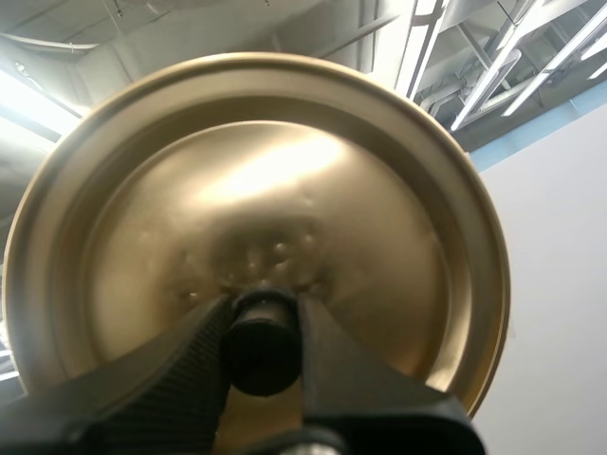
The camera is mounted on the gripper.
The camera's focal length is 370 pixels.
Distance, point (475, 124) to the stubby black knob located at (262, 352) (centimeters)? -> approx. 507.6 centimeters
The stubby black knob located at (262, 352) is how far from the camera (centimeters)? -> approx. 10.6 centimeters
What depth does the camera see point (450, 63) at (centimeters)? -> approx. 352.6 centimeters
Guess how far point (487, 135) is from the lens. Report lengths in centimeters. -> approx. 452.3 centimeters
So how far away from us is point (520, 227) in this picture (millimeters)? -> approx. 492 millimeters
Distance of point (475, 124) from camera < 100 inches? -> no
